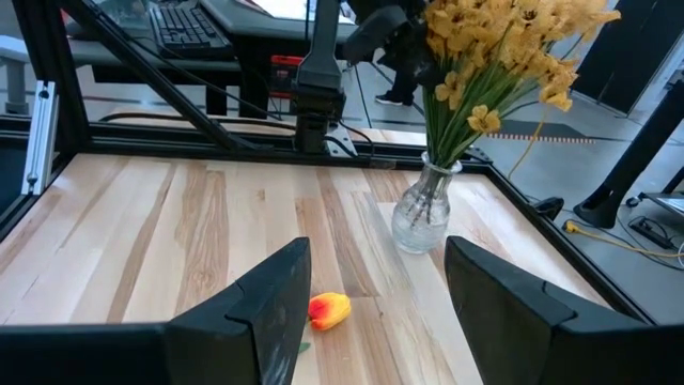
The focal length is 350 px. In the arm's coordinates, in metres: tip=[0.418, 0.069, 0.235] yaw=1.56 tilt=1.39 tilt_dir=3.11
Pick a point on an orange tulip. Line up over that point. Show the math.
Orange tulip: at (328, 310)
Going straight down, the gripper lands: below the picture
Gap right in the picture ≈ 0.001 m
Gap up in the picture ≈ 0.153 m
Picture right, in the arm's axes = (cos(yaw), sin(yaw)) = (cos(1.56), sin(1.56)) = (0.011, 1.000)
Picture up, in the arm's axes = (-sin(yaw), cos(yaw)) = (-1.000, 0.011)
Move = gap right × picture right + gap up × picture up = 0.001 × (0.011, 1.000) + 0.153 × (-1.000, 0.011) = (-0.153, 0.003) m
Goal = tip + move = (0.418, 0.069) + (-0.153, 0.003) = (0.265, 0.072) m
Length of the move = √((-0.153)² + 0.003²) = 0.153 m
Already lined up (within 0.02 m)? 0.153 ≥ 0.02, so no
